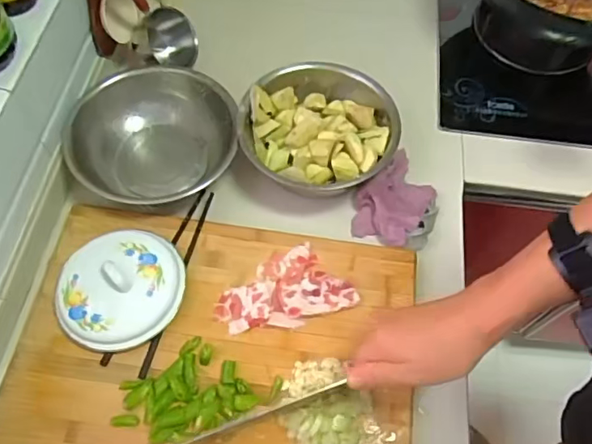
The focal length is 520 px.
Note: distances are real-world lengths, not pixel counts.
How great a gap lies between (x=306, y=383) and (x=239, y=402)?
76mm

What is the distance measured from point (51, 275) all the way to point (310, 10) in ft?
2.08

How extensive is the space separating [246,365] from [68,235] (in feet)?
0.96

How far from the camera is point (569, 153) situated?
78.8 cm

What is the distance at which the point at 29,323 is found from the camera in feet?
1.99

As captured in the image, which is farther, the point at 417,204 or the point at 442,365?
the point at 417,204

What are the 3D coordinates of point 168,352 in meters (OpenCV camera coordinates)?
(-0.146, 0.149, 0.596)

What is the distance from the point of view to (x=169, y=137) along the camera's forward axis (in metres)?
0.77

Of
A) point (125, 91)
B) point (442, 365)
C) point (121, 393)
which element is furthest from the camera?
point (125, 91)

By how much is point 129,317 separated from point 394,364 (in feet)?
0.99

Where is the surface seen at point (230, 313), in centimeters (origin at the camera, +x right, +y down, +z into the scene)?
(-7.8, 10.9, 61.5)

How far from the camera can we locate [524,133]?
0.80 meters

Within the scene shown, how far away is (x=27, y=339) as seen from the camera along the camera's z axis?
1.959ft

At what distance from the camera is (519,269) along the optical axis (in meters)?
0.43

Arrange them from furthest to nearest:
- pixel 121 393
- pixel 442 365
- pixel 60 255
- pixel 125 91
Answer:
pixel 125 91 → pixel 60 255 → pixel 121 393 → pixel 442 365

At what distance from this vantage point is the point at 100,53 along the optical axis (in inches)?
31.02

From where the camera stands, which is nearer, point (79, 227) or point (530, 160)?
point (79, 227)

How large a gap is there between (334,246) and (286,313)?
0.11 meters

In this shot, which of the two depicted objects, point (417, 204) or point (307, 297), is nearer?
point (307, 297)

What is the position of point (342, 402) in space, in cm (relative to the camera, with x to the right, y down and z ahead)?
(5.0, 19.1, 55.1)

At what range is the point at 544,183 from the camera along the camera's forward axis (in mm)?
755

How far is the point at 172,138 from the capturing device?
773 millimetres

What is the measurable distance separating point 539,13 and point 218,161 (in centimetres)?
49.5
